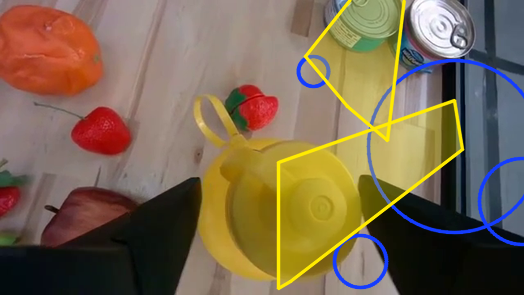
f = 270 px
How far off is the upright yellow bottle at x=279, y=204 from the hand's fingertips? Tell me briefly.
The separation between the fingertips and the upright yellow bottle at x=279, y=204 measures 28 millimeters.
